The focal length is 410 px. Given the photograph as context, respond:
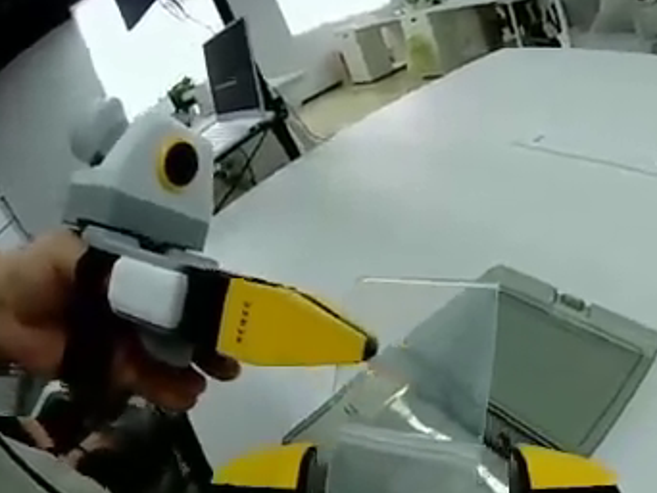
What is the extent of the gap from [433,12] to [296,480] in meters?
4.245

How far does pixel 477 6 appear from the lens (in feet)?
11.550

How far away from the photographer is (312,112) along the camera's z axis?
171.56 inches

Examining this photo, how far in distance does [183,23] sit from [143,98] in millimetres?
866

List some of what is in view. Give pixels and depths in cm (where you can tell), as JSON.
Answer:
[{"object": "divider", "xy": [437, 346], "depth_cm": 12.3}, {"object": "dual guide fixture", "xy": [492, 411]}, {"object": "thin strip", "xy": [609, 158], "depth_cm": 43.5}]

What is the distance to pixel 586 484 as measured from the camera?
6.4 centimetres

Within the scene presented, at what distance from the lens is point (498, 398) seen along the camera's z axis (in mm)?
244

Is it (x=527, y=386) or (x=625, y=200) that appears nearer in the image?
(x=527, y=386)

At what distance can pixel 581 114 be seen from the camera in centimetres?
56.2

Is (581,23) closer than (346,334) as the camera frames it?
No

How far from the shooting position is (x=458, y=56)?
3685mm

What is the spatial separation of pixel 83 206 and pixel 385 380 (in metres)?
0.150

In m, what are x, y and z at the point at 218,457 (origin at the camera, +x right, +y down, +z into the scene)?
(-0.111, 0.193, 0.333)

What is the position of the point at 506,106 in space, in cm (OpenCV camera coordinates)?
(33.6, -28.0, 70.2)

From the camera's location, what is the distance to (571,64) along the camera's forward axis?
2.603 feet

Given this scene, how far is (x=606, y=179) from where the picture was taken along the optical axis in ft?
1.332

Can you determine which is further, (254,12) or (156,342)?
(254,12)

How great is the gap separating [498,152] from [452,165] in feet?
0.245
